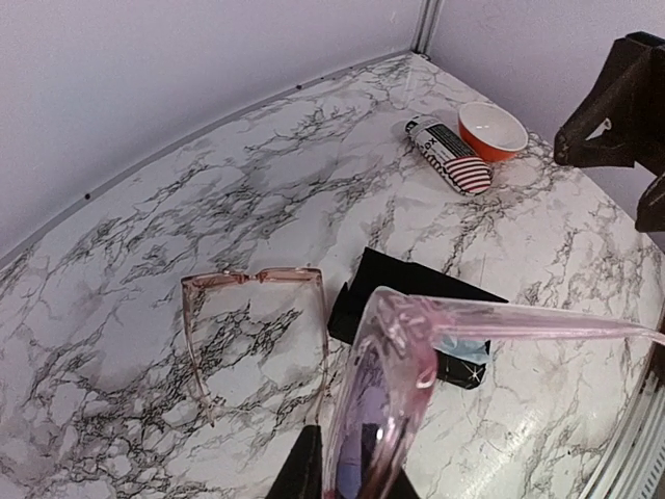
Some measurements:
1. What's the depth of pixel column 509, row 274 in this frame? Tell me briefly.
Depth: 16.1 in.
2. What's the depth of pixel column 133, row 420 in this frame? Tell me briefly.
Depth: 11.4 in.
3. What's the depth of pixel column 323, row 321 in this frame? Tell me briefly.
Depth: 14.3 in.
4. What's the depth of pixel column 64, row 310 in this frame? Tell me briefly.
Depth: 13.2 in.
5. What's the depth of pixel column 139, row 397 in this frame? Tell me briefly.
Depth: 11.9 in.
6. What's the depth of pixel column 225, row 367 in this frame? Tell me briefly.
Depth: 12.9 in.
